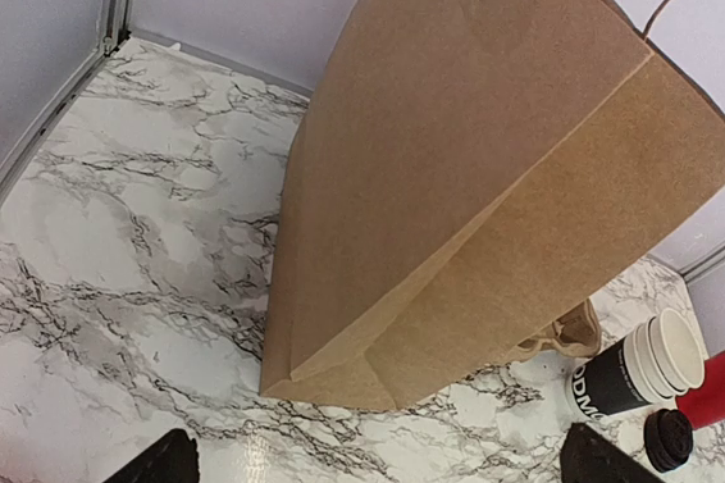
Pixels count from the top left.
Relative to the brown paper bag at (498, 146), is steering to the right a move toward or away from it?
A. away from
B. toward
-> B
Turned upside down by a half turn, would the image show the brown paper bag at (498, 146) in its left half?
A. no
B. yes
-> B
